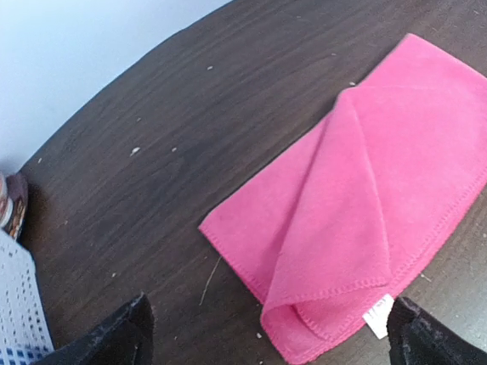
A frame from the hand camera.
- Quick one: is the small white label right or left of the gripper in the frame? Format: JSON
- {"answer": "right"}
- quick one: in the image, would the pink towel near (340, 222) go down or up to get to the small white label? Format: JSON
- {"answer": "down"}
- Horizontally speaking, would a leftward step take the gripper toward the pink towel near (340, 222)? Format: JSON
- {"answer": false}
